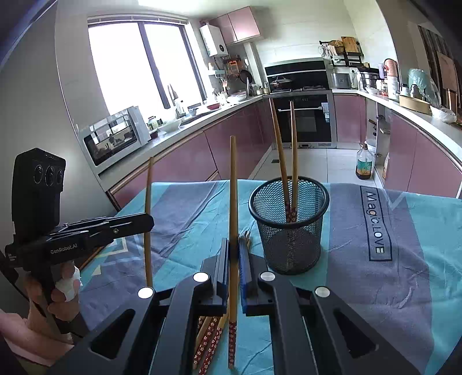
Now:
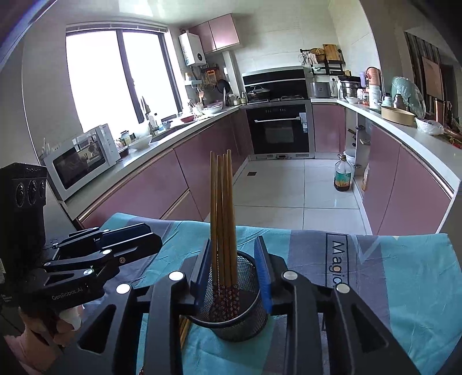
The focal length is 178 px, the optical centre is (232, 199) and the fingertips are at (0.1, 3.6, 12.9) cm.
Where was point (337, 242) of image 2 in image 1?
[370, 192]
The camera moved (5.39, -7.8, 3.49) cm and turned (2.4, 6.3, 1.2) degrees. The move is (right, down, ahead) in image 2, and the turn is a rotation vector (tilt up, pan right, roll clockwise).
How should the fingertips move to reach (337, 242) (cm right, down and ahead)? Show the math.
In image 1: (370, 192)
Lens distortion: too large to triangulate
Estimated depth: about 25.5 cm
Right of the camera: about 17.7 cm
Down from the camera: about 7.2 cm
Offset = (right, down, depth) - fingertips = (17.7, 7.2, 25.5) - (0.1, 3.6, 12.9) = (17.6, 3.6, 12.6) cm
Between the fingers? no
